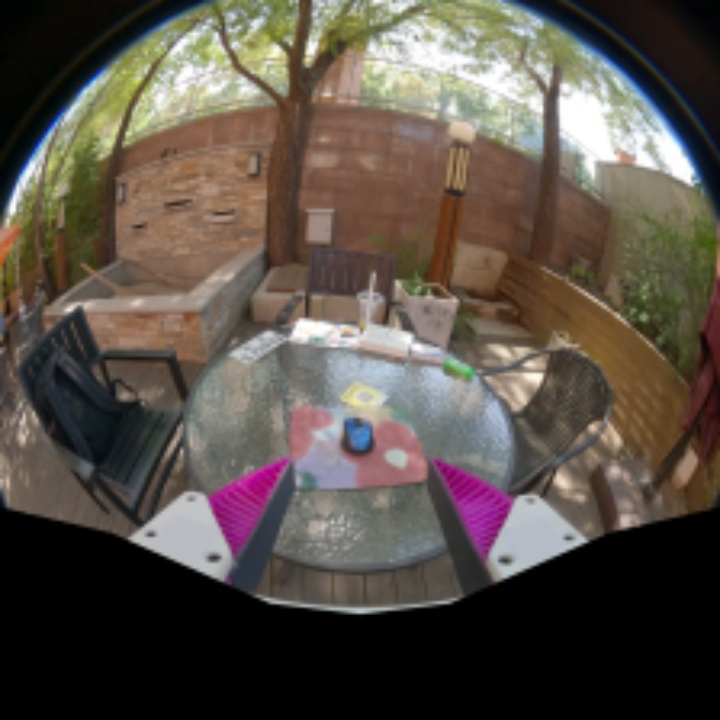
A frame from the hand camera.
what is distance of point (361, 371) to the camera About 739 mm
Is the separation between point (496, 441) and the camera under 1000 mm? Yes
Find which of point (480, 364) and point (210, 261) lies farther from the camera. Point (210, 261)
Quick one: depth of point (413, 409)? About 632 mm
Estimate, in the real 3D scene, the distance from point (361, 371) to point (413, 409). About 180 mm
Depth to point (531, 435), please. About 1079 mm
What's the distance to point (454, 271) from the camera position? About 3555 mm
